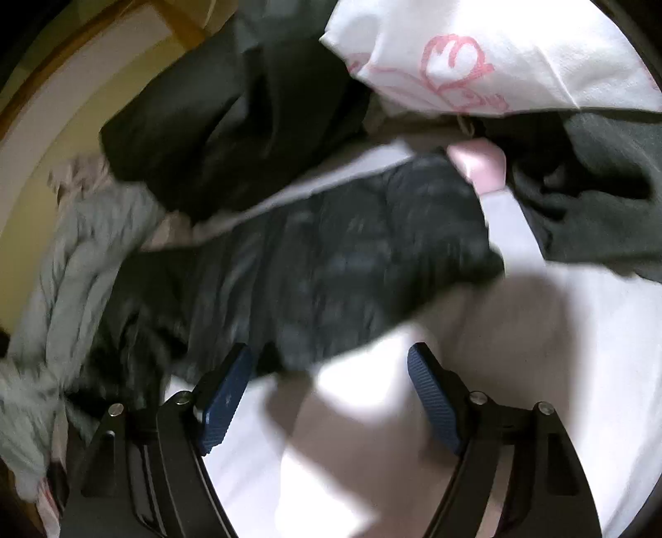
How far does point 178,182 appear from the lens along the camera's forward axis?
0.229 meters

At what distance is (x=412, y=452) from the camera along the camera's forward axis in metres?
0.096

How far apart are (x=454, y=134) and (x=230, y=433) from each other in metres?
0.315

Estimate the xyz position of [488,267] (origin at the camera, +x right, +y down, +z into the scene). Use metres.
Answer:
(0.087, -0.007, 0.121)

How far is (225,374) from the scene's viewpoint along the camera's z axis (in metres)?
0.090

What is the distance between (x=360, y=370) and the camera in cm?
13.1

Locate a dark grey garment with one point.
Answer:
(600, 186)

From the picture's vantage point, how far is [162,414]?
0.199ft

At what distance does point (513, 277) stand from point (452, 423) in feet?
0.324

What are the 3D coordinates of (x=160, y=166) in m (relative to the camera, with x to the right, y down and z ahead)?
(-0.171, -0.115, 0.196)

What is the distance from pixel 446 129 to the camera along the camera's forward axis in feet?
0.679

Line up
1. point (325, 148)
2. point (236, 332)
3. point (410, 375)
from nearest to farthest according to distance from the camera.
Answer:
point (410, 375), point (236, 332), point (325, 148)

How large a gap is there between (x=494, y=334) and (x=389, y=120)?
24.3 centimetres

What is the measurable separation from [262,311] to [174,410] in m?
0.099

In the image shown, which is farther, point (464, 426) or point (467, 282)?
point (467, 282)

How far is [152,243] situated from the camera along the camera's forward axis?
1.544ft

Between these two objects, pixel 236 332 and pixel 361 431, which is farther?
pixel 236 332

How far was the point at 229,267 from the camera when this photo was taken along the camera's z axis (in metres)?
0.200
